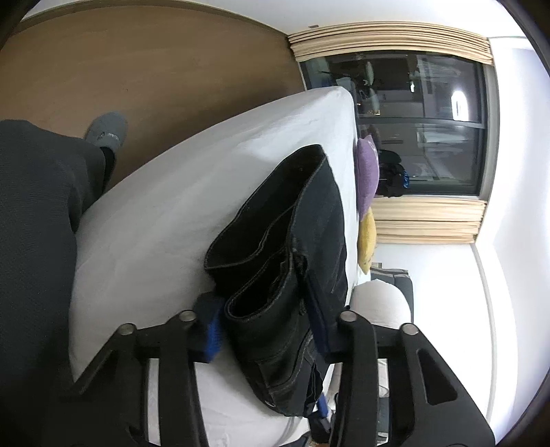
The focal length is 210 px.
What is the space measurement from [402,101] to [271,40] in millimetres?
1979

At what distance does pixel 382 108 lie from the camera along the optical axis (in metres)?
2.41

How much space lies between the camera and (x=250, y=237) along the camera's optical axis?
160 mm

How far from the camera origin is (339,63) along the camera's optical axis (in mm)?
2227

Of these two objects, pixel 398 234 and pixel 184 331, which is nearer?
pixel 184 331

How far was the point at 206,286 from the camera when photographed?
0.13m

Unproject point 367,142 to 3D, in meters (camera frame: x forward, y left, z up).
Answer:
(1.083, -0.550, 0.457)

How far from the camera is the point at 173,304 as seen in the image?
0.358ft

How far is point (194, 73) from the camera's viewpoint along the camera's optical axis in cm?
79.6

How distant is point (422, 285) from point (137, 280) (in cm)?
324.1

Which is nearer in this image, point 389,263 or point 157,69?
point 157,69

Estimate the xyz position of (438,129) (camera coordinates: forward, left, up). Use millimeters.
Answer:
(2034, -2249, 1255)

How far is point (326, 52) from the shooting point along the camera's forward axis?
159.5cm

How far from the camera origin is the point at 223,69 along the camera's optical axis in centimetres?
96.9

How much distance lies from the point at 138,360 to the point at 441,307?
3.26 meters

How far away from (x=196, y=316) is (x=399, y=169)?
2707 mm

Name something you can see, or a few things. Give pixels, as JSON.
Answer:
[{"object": "bed", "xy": [164, 220]}]

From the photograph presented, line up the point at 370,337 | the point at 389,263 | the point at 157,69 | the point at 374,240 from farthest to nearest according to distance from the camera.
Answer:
the point at 389,263
the point at 374,240
the point at 157,69
the point at 370,337
